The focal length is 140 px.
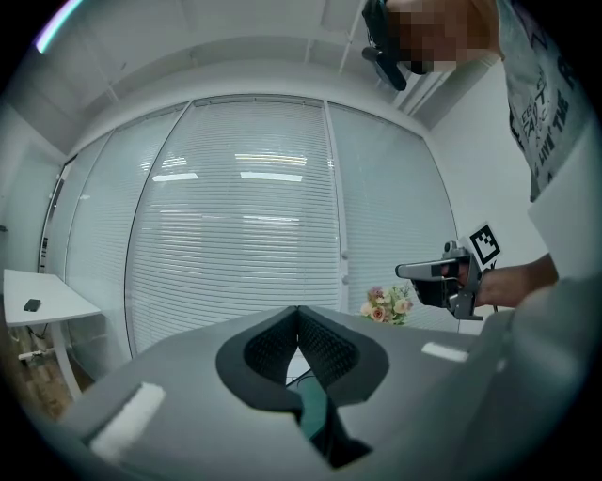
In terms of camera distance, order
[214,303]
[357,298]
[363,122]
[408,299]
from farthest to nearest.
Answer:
[363,122] → [357,298] → [214,303] → [408,299]

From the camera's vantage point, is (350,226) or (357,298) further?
(350,226)

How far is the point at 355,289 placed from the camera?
0.608 metres

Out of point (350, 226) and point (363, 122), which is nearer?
point (350, 226)

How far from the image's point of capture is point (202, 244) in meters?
0.562

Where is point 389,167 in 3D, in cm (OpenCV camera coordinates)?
(62.4, -48.5, 81.9)

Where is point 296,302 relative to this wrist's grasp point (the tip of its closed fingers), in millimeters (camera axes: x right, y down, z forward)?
(-18, 222, 458)

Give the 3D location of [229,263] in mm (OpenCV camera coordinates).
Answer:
(-298, 109, 564)

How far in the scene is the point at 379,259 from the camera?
0.657 meters

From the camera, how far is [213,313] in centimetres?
51.0

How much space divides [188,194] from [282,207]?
1.609 feet

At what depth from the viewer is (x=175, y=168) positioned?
2.008 feet

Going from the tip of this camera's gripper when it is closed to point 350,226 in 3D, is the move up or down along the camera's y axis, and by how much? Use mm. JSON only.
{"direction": "up", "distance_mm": 108}

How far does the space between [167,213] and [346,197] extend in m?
0.926

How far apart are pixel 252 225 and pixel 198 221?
0.262m

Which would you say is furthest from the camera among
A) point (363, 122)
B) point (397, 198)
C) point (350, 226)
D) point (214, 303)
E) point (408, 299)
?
point (363, 122)

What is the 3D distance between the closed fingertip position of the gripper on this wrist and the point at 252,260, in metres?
0.515

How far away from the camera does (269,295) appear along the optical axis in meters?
0.561

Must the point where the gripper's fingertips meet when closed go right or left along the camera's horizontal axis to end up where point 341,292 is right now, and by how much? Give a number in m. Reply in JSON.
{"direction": "right", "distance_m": 0.178}

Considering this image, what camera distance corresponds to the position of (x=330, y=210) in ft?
2.227

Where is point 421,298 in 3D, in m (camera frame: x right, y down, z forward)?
(0.214, 0.105, 0.190)

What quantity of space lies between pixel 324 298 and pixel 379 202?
60.0 centimetres

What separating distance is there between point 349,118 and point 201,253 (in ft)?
4.419

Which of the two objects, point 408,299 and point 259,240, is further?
point 259,240

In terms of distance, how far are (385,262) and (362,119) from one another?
1.145 metres

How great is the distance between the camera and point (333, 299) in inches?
23.18

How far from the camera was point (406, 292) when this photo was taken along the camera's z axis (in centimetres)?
38.1
